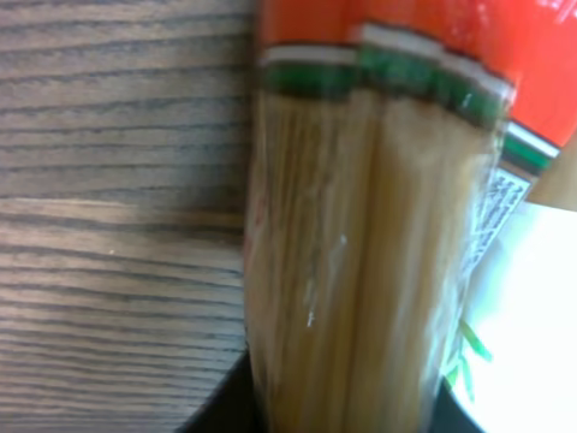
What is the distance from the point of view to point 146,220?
0.121m

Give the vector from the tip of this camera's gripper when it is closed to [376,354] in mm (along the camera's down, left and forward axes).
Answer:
(-11, -7, -32)

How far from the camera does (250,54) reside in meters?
0.108

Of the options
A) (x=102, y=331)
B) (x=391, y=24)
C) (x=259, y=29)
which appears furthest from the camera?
(x=102, y=331)

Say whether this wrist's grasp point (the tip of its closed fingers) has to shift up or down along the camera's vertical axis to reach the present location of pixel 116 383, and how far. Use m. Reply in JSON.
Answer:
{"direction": "down", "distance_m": 0.022}

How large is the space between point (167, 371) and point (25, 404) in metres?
0.049

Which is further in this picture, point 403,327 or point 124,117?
point 124,117

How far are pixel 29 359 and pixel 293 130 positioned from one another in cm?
12.4

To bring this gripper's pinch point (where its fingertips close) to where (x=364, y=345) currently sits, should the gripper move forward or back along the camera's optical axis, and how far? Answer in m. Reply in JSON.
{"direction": "back", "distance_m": 0.031}

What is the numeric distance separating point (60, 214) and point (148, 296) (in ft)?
0.115

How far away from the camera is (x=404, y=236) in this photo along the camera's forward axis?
64mm

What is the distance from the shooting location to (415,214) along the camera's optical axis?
0.211 feet

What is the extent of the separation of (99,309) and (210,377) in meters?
0.042

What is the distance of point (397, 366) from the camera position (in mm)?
63

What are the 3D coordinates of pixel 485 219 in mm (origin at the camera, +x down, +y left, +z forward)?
(1, -42, 80)

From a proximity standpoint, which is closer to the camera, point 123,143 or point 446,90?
point 446,90

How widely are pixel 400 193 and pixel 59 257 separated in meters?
0.108

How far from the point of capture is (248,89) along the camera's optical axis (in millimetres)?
110

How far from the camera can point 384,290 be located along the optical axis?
0.211ft

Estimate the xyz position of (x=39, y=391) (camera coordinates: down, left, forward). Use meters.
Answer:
(0.058, 0.083, 0.137)

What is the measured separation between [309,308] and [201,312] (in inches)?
2.72

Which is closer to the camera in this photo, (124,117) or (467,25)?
(467,25)

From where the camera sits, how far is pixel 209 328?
12.9 cm

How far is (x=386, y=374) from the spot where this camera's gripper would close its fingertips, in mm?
34

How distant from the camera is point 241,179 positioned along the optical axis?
0.117 m

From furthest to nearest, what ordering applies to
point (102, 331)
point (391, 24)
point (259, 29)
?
1. point (102, 331)
2. point (259, 29)
3. point (391, 24)

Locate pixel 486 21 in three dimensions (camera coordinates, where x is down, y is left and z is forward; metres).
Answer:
(-0.033, -0.033, 0.063)
